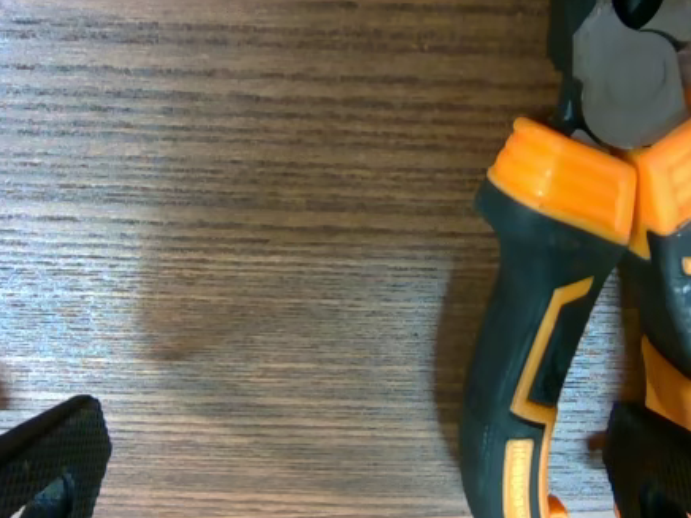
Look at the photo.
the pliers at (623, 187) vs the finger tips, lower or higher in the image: higher
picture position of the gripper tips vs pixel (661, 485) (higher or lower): higher
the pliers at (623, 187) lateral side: right
